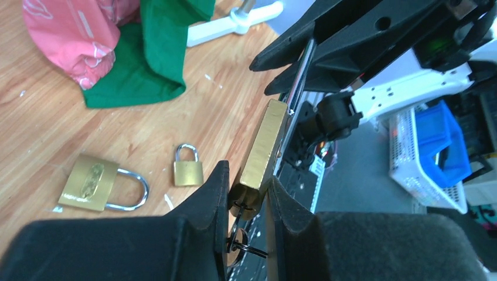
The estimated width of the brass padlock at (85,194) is 6.5 cm.
